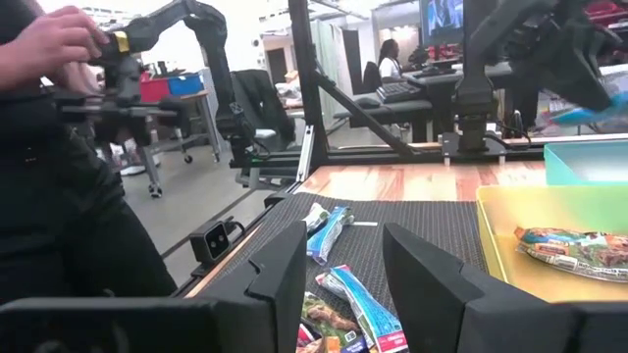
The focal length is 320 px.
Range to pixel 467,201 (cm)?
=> approx. 52.7 cm
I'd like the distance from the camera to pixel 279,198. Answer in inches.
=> approx. 25.3 in
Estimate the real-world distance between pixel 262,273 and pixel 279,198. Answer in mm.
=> approx. 579 mm
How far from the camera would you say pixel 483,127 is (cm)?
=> approx. 67.0 cm
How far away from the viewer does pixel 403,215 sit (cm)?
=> approx. 51.3 cm
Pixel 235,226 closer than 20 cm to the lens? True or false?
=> false
